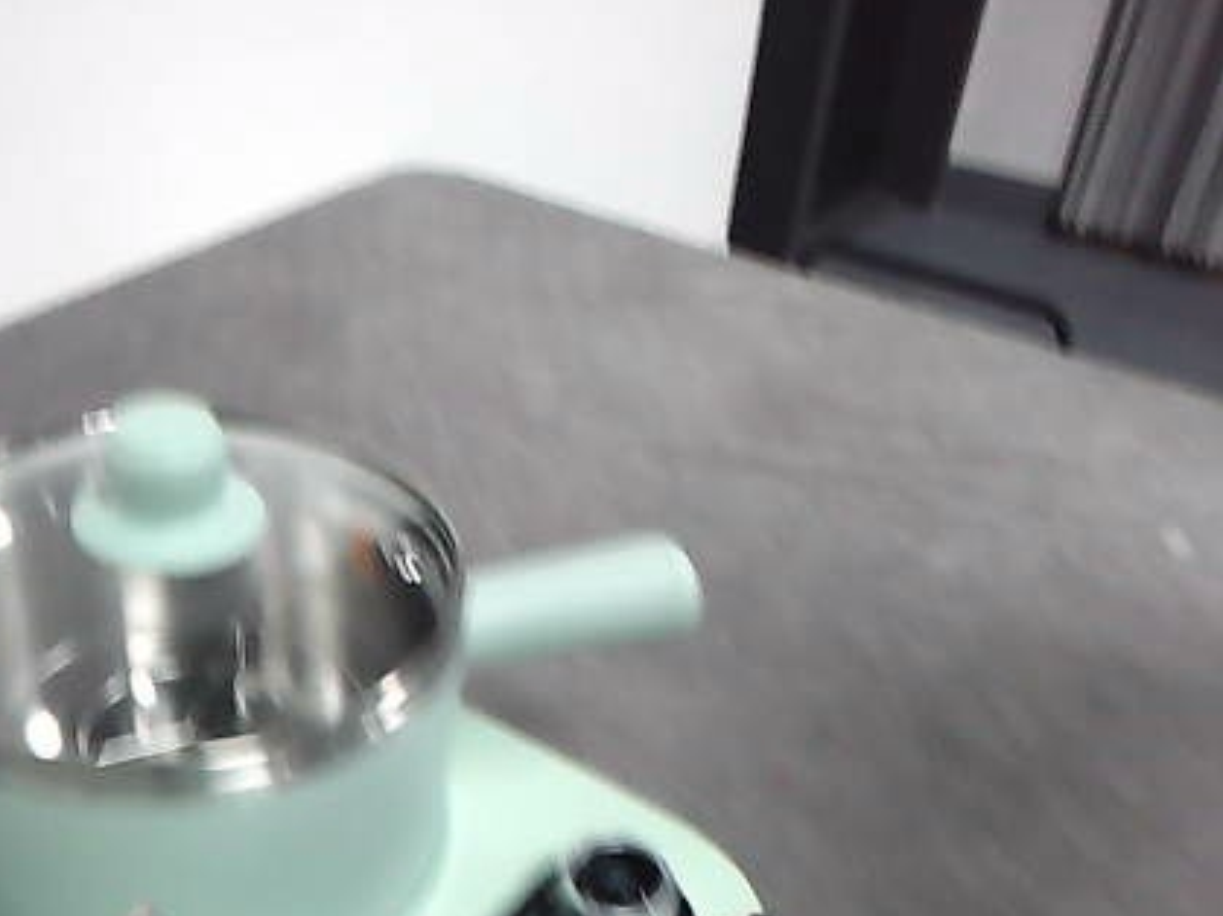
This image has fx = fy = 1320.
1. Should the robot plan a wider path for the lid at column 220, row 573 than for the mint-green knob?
yes
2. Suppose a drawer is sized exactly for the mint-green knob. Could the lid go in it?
no
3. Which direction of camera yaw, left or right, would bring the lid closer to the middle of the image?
left
